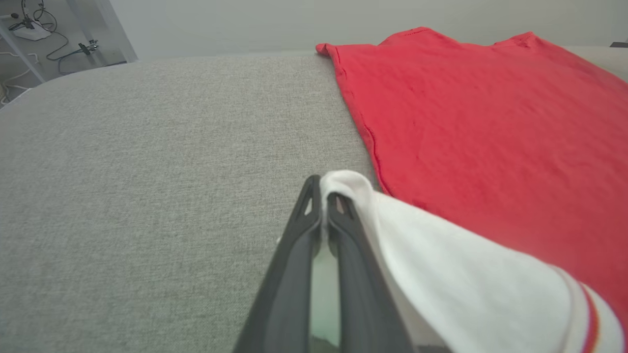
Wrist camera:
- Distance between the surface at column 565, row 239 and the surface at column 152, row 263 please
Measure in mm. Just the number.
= 236
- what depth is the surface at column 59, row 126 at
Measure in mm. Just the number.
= 214
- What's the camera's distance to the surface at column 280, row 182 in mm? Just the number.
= 168
